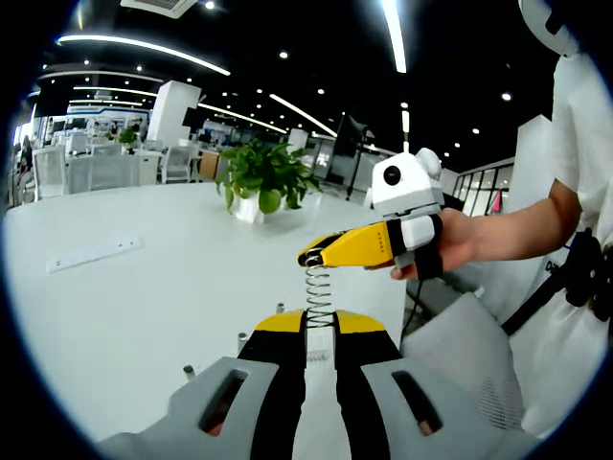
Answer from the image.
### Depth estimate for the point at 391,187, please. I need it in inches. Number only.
8

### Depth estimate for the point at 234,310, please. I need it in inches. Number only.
12

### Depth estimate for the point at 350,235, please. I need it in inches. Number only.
5

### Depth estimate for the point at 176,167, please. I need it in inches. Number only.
92

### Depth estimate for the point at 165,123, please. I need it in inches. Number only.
146

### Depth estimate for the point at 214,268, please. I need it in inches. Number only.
15

